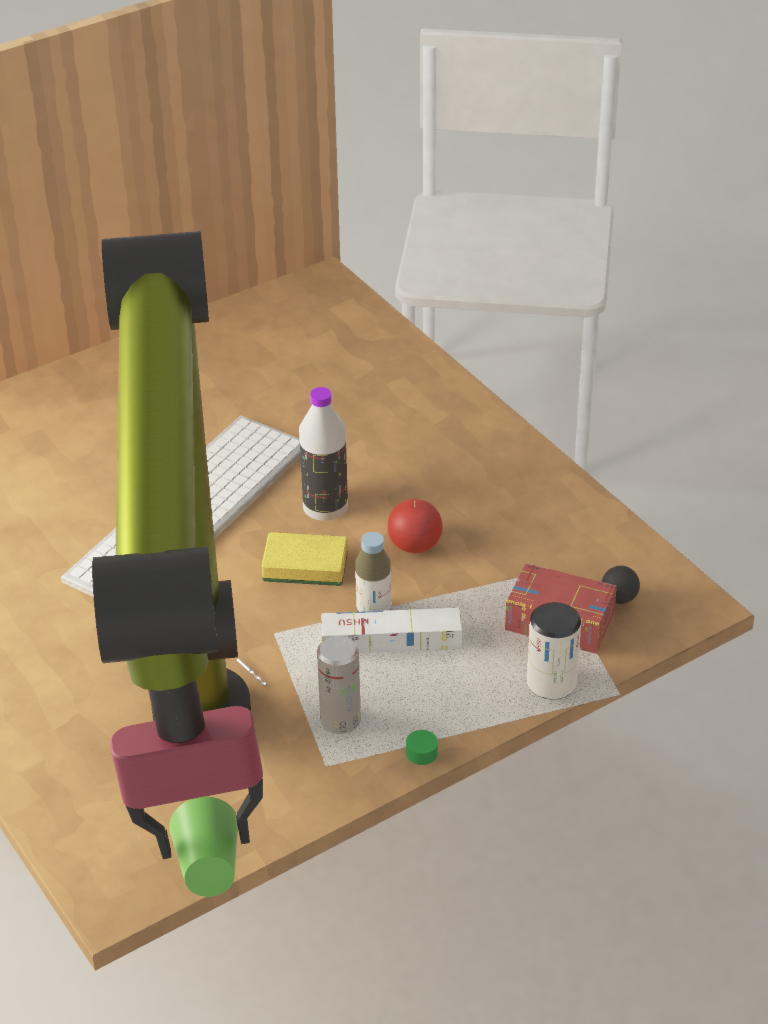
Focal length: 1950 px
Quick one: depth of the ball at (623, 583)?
Depth: 268 cm.
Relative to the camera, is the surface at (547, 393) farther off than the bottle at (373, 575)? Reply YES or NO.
YES
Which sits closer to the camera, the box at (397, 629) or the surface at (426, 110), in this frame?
The box at (397, 629) is closest.
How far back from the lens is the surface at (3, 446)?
Around 300 cm.
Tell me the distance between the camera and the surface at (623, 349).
I'd estimate 467 cm.
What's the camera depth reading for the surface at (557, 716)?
256 cm from the camera.
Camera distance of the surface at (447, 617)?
265 cm from the camera.
